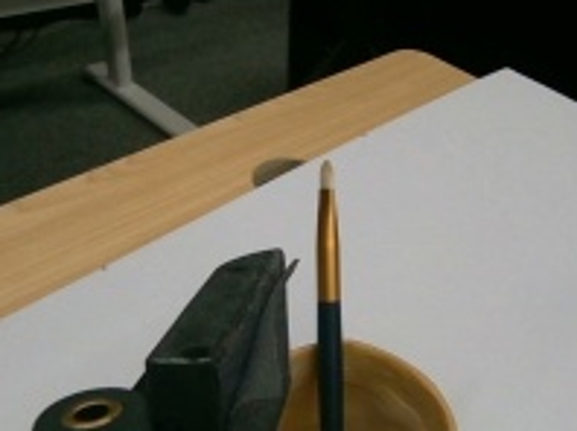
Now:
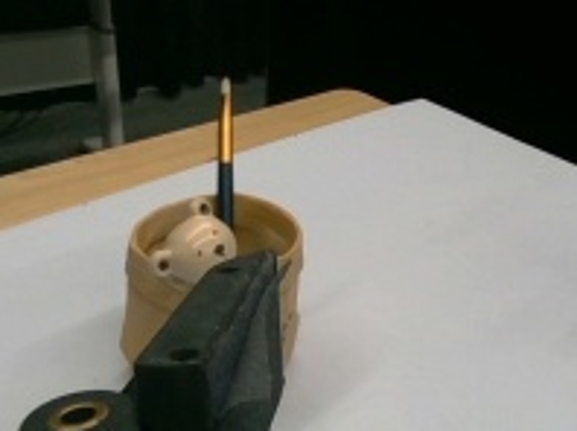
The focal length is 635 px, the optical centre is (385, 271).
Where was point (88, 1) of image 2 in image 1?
out of view
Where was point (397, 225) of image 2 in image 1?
[514, 282]
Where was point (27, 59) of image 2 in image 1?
out of view
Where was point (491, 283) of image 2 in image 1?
out of view
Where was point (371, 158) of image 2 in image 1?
[463, 168]
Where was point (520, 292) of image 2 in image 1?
out of view
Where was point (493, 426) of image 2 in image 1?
out of view
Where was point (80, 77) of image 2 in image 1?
out of view
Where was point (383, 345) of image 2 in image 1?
out of view
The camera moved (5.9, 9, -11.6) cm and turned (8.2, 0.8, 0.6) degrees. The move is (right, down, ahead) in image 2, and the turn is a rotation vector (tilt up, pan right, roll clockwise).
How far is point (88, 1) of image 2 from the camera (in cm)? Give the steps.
In image 1: out of view, so can't triangulate
Depth ≈ 153.7 cm
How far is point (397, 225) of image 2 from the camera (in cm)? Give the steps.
In image 1: (514, 282)
Lens distortion: small
Without the rotation = (514, 282) rotated by (-8.2, -0.8, -0.6) degrees = (507, 372)
Disparity in y = 372 - 225 = 147 px
Pixels from centre = 372 - 271 = 101 px
Depth = (focal length * move down - pixels from centre * move ahead) / disparity = (635 * 9 - 101 * (-11.6)) / 147 = (5715 - (-1171.6)) / 147 = 6886.6 / 147 = 46.8 cm
